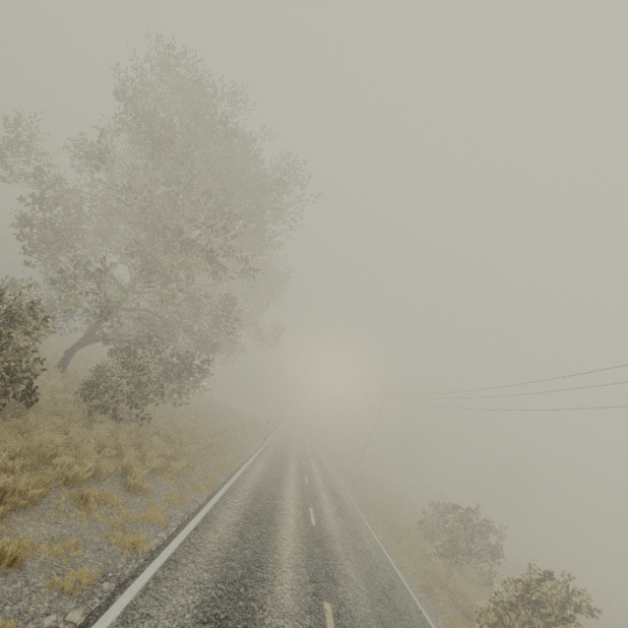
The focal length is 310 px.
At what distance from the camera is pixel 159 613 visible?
189 inches

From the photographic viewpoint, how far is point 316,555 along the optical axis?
943 cm

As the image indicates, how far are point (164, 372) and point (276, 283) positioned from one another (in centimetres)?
1872

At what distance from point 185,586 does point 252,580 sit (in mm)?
1654

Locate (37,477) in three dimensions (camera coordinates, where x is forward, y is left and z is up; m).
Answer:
(6.96, 6.11, -3.62)

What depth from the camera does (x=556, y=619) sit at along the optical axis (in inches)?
330

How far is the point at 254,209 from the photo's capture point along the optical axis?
18.0 metres

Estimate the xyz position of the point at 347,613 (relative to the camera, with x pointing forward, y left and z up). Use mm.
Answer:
(7175, -770, -6822)

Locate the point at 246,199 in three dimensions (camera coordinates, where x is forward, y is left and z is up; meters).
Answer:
(18.28, 3.92, 6.66)

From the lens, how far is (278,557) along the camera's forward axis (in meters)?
8.18

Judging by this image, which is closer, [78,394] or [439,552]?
[78,394]

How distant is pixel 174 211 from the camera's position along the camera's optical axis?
50.2 ft

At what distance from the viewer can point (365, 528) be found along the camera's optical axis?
15959 mm

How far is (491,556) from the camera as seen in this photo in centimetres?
1642

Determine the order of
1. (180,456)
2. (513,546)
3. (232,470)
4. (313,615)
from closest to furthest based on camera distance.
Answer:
(313,615) < (180,456) < (232,470) < (513,546)

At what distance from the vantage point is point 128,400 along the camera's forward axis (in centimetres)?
1359

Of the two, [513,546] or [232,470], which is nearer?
[232,470]

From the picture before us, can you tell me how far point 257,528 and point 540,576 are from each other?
837 centimetres

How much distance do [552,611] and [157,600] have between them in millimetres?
10294

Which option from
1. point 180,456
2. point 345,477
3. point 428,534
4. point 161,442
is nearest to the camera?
point 180,456

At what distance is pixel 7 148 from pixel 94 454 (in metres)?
15.1

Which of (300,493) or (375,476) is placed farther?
(375,476)

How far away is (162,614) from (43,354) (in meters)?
18.8
